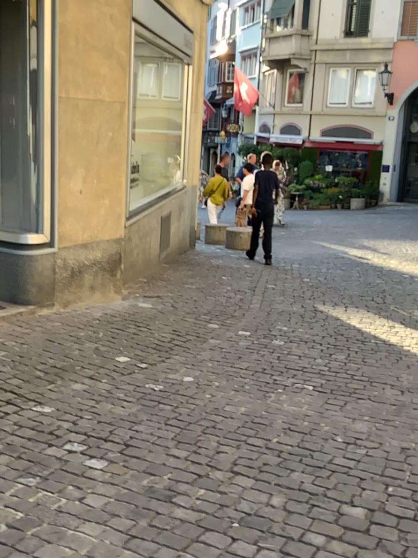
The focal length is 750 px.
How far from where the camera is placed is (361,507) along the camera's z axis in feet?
9.77

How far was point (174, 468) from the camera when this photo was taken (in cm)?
319

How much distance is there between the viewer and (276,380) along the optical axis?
4.60 m

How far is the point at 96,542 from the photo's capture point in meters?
2.51

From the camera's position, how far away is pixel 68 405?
3831 millimetres

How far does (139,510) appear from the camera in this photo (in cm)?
277

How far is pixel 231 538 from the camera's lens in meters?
2.63
